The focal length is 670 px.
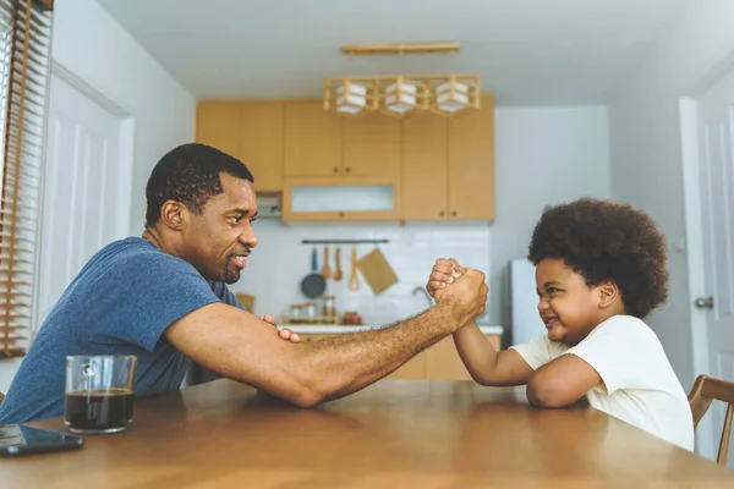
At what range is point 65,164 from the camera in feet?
10.6

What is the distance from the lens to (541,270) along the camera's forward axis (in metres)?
1.51

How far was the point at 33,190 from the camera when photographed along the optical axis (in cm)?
276

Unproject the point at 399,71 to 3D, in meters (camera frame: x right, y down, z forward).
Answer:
(0.20, -1.07, 4.14)

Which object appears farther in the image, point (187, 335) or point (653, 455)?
point (187, 335)

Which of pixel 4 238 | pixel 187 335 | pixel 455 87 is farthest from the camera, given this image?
pixel 455 87

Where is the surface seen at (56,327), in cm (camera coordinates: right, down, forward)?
(-57, 15, 122)

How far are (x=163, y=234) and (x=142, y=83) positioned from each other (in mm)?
2701

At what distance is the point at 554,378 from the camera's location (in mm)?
1143

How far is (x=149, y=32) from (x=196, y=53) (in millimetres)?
331

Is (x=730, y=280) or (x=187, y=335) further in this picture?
(x=730, y=280)

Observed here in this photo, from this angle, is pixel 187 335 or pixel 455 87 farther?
pixel 455 87

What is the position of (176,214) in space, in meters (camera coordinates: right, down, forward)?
(-0.42, -0.07, 1.48)

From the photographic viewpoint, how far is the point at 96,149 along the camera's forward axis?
11.6ft

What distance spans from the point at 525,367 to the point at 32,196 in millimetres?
2164

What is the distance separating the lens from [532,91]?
450cm

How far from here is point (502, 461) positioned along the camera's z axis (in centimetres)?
68

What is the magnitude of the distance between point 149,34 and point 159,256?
2894 millimetres

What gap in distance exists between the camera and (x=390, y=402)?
113 centimetres

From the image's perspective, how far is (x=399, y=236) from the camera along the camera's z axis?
479cm

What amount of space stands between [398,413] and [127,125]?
3276 mm

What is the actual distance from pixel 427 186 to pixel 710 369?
2.03 metres

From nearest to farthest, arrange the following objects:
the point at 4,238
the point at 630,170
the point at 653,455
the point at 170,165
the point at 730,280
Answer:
1. the point at 653,455
2. the point at 170,165
3. the point at 4,238
4. the point at 730,280
5. the point at 630,170
